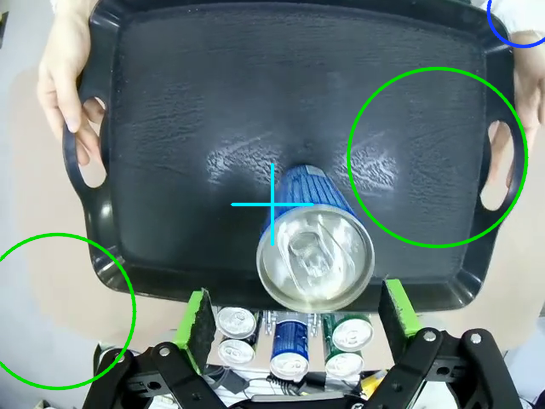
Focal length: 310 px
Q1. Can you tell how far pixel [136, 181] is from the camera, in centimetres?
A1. 33.4 centimeters

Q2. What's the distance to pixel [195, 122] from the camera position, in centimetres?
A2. 30.9 centimeters

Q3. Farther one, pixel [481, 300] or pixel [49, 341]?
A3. Pixel [49, 341]

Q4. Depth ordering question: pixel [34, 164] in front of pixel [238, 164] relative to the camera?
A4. No

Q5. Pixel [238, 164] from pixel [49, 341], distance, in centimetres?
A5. 179.9 centimeters

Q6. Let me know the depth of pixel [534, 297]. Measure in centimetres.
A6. 47.9 centimeters

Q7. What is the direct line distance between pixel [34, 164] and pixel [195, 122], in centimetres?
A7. 42.8 centimeters

